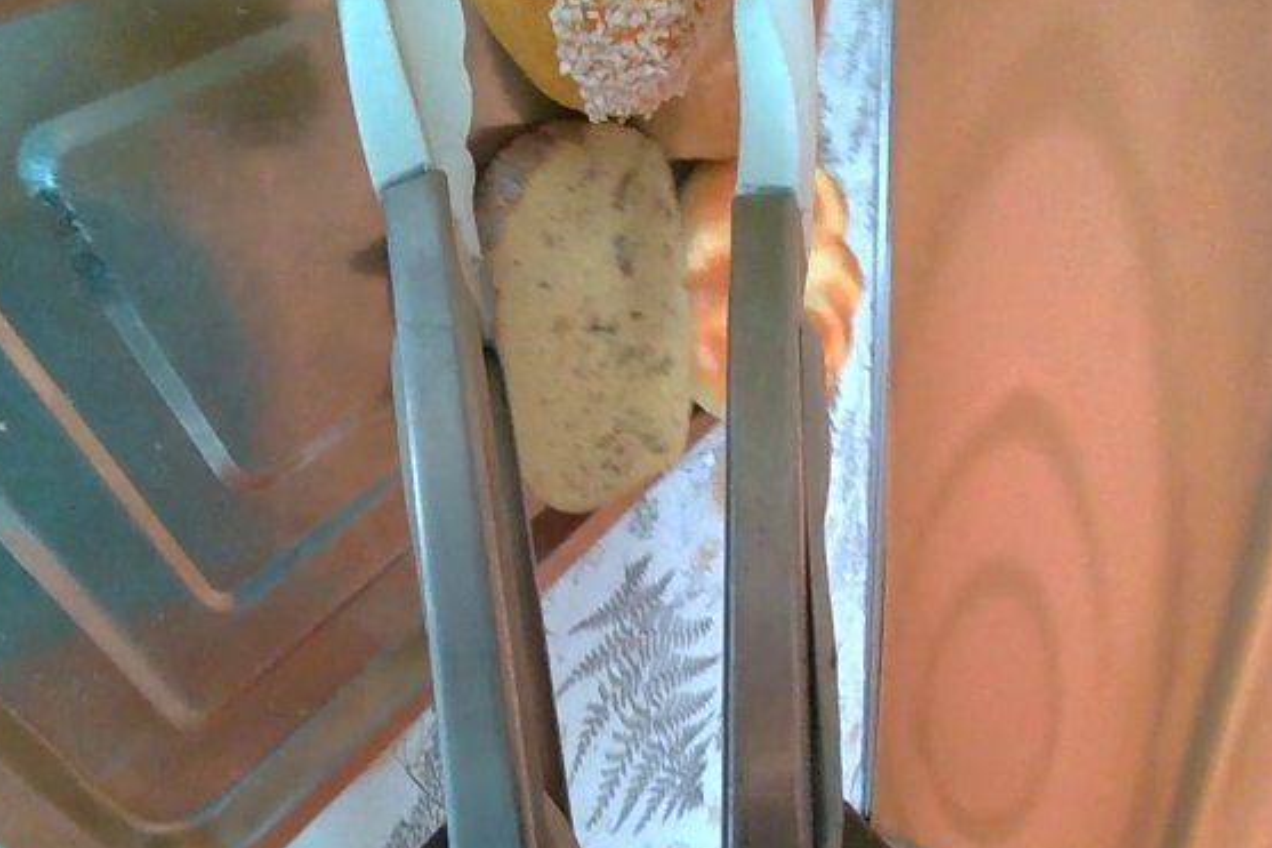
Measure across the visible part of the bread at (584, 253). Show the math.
Real span ≈ 11.1 cm
Edges: (567, 121), (616, 495)
Span in pixels = √((616 − 567)² + (495 − 121)²) = 377 px
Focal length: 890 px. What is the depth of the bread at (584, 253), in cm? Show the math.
Depth = focal length × real span ÷ span in pixels = 890 × 11.1 ÷ 377 = 26.2 cm
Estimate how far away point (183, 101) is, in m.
0.187
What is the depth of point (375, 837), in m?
0.284
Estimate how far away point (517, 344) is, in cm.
24.2
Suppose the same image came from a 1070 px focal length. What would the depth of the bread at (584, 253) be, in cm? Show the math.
Depth = focal length × real span ÷ span in pixels = 1070 × 11.1 ÷ 377 = 31.5 cm
